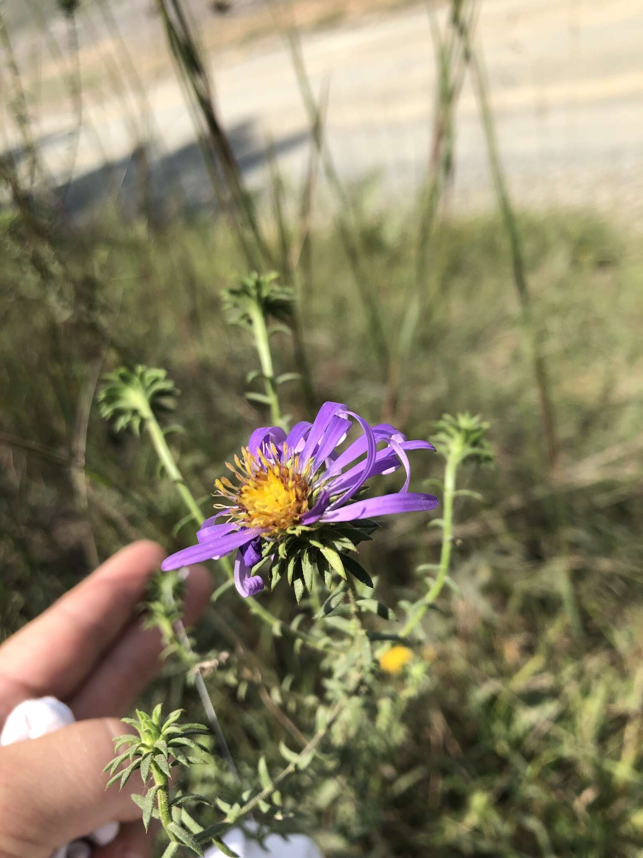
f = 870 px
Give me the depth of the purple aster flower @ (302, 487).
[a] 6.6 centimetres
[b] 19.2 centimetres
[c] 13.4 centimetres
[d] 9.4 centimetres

[c]

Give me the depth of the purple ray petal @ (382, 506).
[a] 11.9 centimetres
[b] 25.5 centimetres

[a]

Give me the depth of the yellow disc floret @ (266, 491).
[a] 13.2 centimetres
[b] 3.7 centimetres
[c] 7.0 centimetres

[a]

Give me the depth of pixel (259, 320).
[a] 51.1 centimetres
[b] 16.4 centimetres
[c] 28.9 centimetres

[b]

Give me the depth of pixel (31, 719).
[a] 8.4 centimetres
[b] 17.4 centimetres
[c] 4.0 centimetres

[b]

